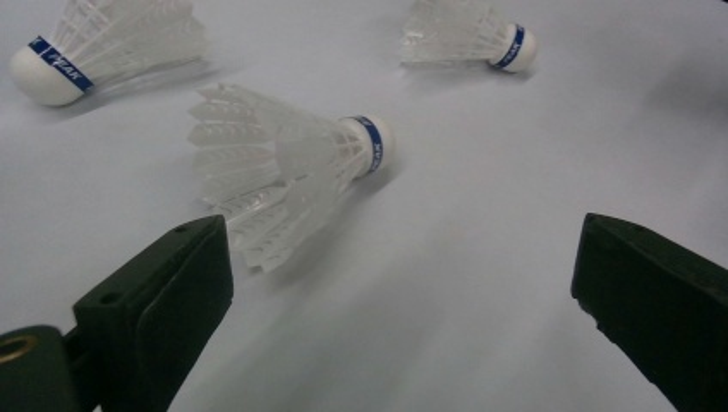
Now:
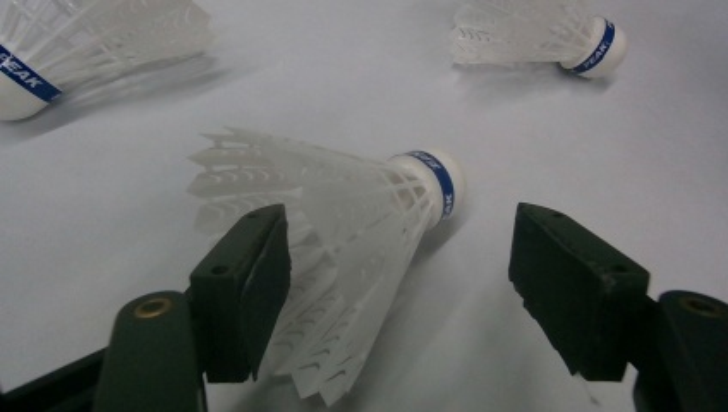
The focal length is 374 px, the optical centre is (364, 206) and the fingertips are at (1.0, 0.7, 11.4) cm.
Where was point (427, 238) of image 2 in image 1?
[367, 186]
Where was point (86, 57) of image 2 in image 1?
[114, 58]
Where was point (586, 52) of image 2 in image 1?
[503, 50]
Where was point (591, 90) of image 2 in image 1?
[514, 81]
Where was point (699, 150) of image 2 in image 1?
[599, 125]
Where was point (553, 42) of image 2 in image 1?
[476, 42]
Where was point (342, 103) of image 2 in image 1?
[309, 93]
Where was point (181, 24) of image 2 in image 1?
[183, 33]
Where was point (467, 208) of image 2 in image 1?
[400, 165]
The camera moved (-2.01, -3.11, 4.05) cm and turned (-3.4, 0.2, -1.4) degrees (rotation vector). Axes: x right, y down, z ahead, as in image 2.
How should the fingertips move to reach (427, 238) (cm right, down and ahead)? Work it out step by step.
Match in image 1: (367, 186)
Lens distortion: small
Corrected for the turn = (367, 186) rotated by (3.4, -0.2, 1.4) degrees = (366, 164)
Disparity in y = 164 - 238 = -74 px
Pixels from centre = 164 - 206 = -42 px
Depth = (focal length * move down - pixels from centre * move ahead) / disparity = (374 * (-3.11) - (-42) * 4.05) / (-74) = (-1163.14 - (-170.1)) / (-74) = -993.04 / (-74) = 13.4 cm
Right of the camera = (x - centre x) * depth / focal length = (427 - 364) * 13.4 / 374 = 2.3 cm
Down from the camera = (y - centre y) * depth / focal length = (238 - 206) * 13.4 / 374 = 1.1 cm
Offset = (right, down, depth) - fingertips = (2.3, 1.1, 13.4) - (1.0, 0.7, 11.4) = (1.3, 0.4, 2.0) cm
Between the fingers? no
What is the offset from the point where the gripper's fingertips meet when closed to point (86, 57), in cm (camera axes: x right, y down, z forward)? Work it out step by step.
Match in image 1: (114, 58)
Lens distortion: small
Corrected for the turn = (114, 58) rotated by (3.4, -0.2, 1.4) degrees = (110, 25)
Disparity in y = 25 - 57 = -32 px
Pixels from centre = 25 - 206 = -181 px
Depth = (focal length * move down - pixels from centre * move ahead) / disparity = (374 * (-3.11) - (-181) * 4.05) / (-32) = (-1163.14 - (-733.05)) / (-32) = -430.09 / (-32) = 13.4 cm
Right of the camera ≈ -10.1 cm
Down from the camera ≈ -5.4 cm
Offset = (right, down, depth) - fingertips = (-10.1, -5.4, 13.4) - (1.0, 0.7, 11.4) = (-11.1, -6.1, 2.0) cm
Between the fingers? no
